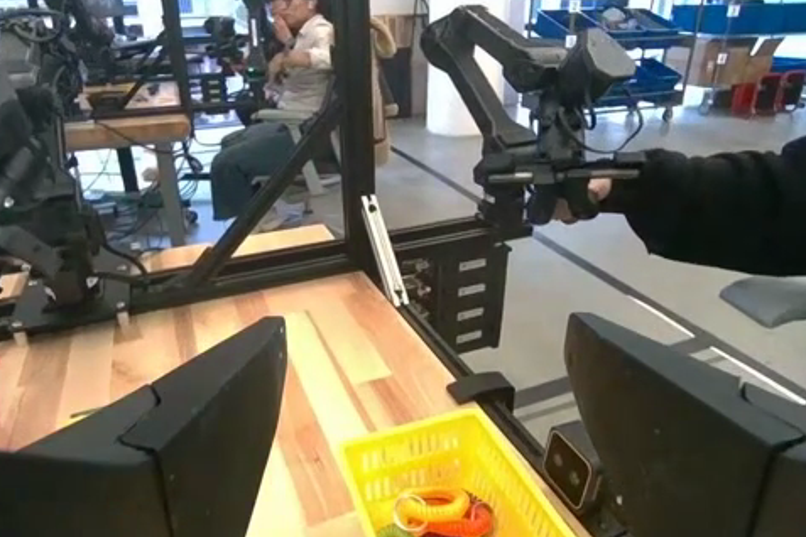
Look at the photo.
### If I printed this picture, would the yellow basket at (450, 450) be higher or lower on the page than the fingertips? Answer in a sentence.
In the picture, the yellow basket at (450, 450) appears lower than the fingertips.

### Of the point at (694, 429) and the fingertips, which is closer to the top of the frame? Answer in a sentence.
The fingertips are nearer the top of the frame than the point at (694, 429).

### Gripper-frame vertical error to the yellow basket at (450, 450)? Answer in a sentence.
In the tool frame, the vertical correction needed to align with the yellow basket at (450, 450) is 0.232m down.

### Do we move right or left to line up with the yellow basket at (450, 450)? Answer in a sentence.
Relative to the gripper, the yellow basket at (450, 450) is on the right.

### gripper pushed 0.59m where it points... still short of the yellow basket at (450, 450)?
No.

